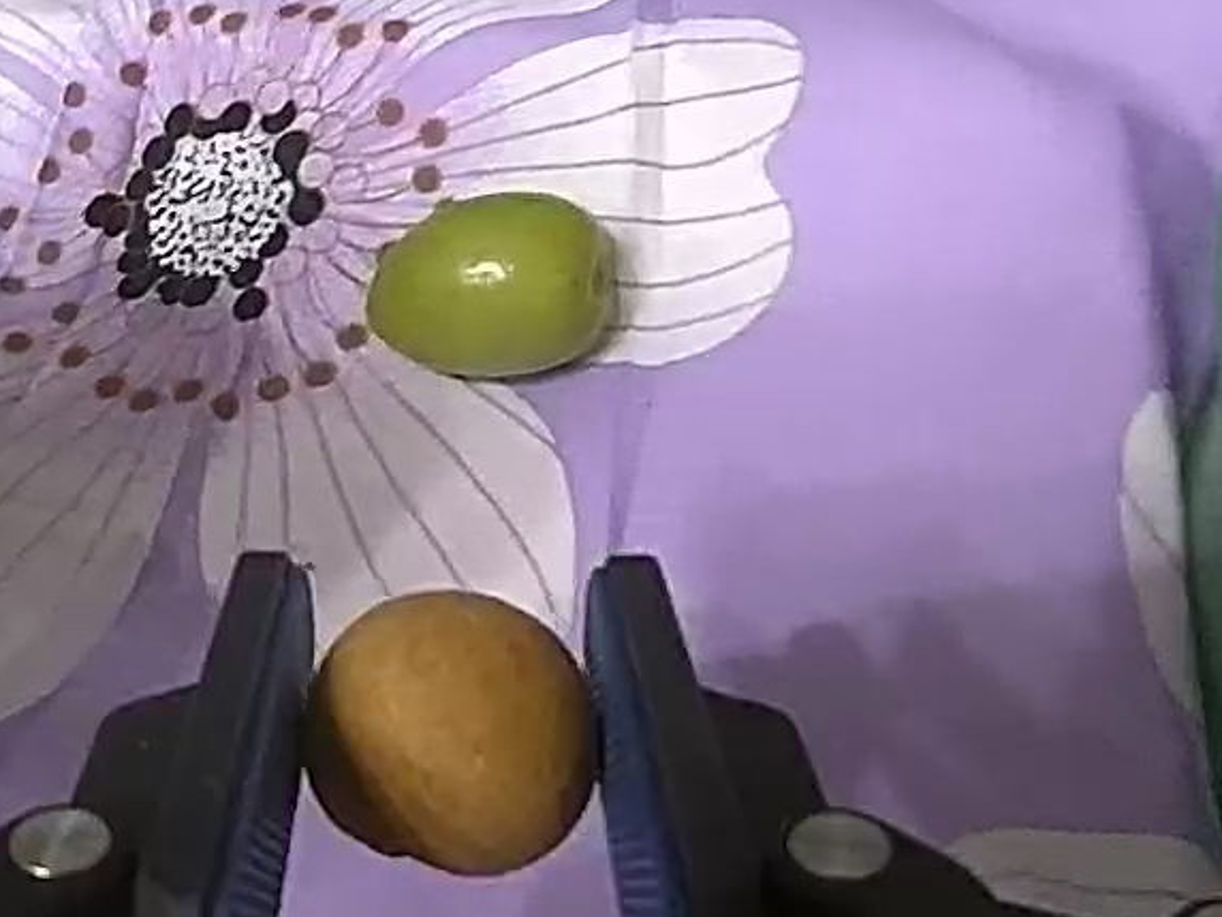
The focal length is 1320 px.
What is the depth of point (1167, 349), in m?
0.197
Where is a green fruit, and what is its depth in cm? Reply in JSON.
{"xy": [492, 283], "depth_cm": 23.5}
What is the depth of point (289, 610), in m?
0.112
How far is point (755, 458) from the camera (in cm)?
22.1
